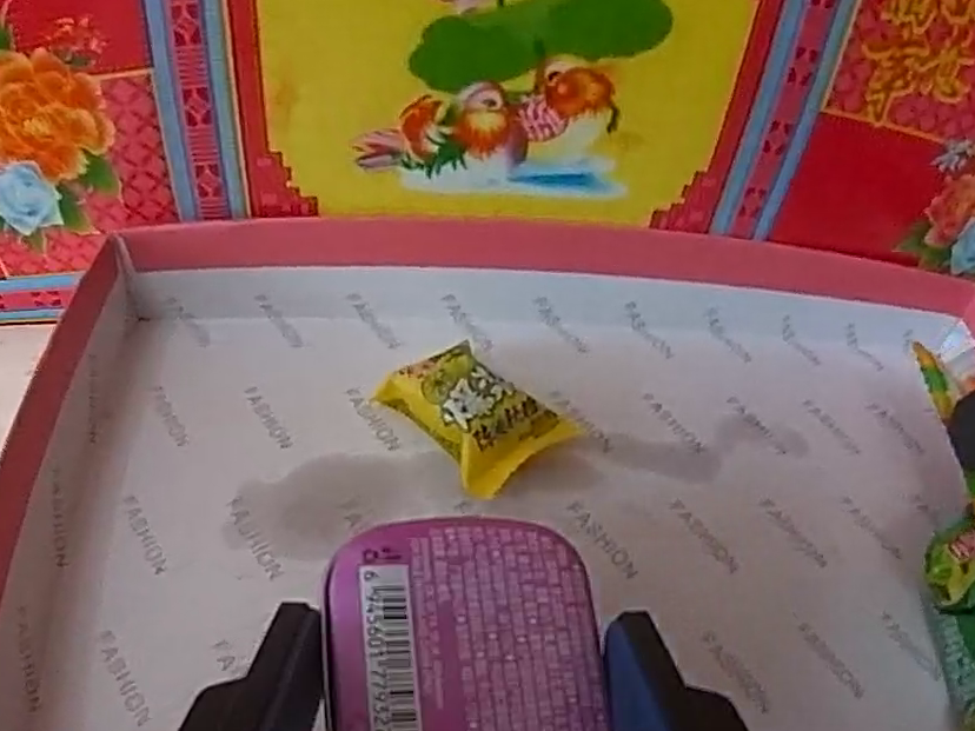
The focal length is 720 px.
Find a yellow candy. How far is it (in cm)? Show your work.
Pixel: (472, 419)
Edge pixels: (422, 360), (527, 465)
Apparent span = sqrt((527 - 422)^2 + (465 - 360)^2) = 148 px
Physical span: about 3.6 cm
Depth = focal length * physical span / apparent span = 720 * 3.6 / 148 = 17.5 cm
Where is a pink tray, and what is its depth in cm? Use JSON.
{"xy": [1, 531], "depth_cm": 12.8}
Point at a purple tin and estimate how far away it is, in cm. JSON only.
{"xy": [472, 696], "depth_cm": 11.2}
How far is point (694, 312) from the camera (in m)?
0.210
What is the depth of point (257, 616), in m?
0.152
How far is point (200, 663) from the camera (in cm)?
14.5
